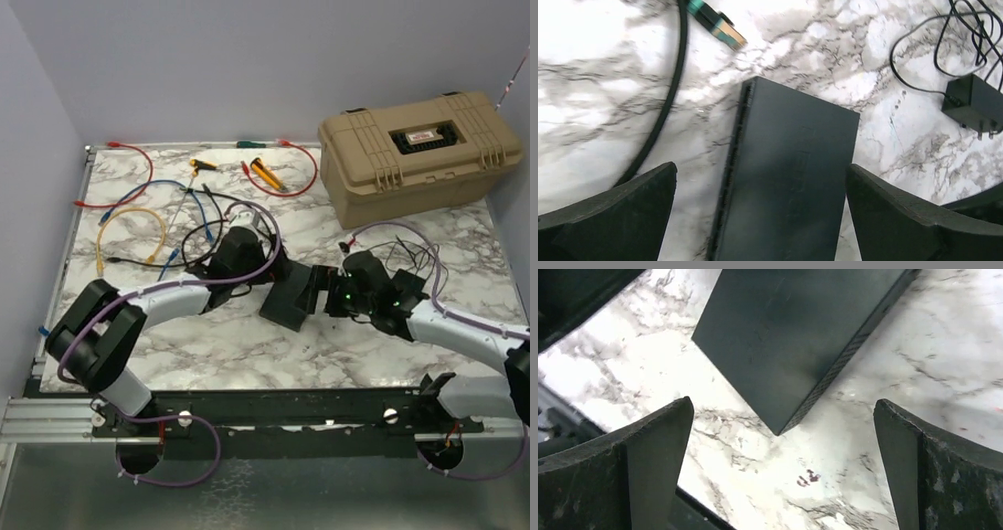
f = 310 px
if the hand moves 8 cm straight ahead, does it still fall short of the switch located at (808, 325)
Answer yes or no.
No.

Hey, is the hand aimed at the switch located at (808, 325) to within about 3 cm? Answer yes or no.
Yes.

